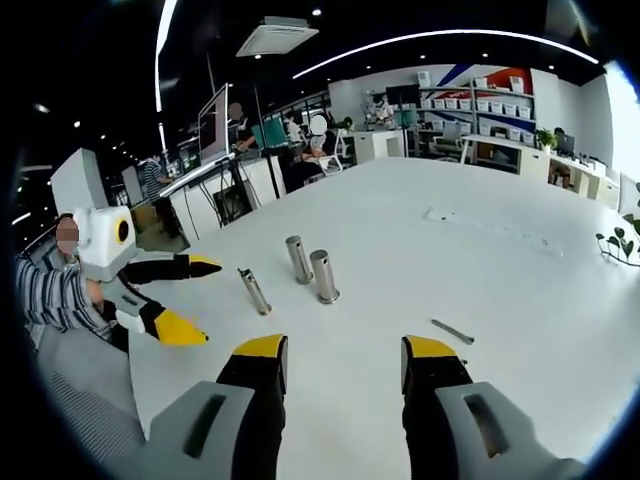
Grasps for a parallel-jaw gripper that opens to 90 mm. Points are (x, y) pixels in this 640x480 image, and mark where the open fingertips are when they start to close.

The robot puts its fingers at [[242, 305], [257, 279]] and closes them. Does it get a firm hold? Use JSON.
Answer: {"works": true}

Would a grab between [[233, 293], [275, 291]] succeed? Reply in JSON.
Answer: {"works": true}

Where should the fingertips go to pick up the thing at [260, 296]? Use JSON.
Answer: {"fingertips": [[245, 302], [259, 282]]}

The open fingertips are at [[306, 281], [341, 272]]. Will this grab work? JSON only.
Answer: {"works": true}

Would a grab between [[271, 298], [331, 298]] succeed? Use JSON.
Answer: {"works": false, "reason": "misses"}

